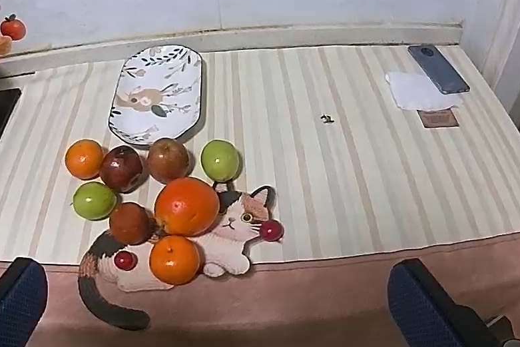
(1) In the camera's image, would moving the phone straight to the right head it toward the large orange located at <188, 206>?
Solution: no
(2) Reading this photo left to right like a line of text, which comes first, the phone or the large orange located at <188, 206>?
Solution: the large orange
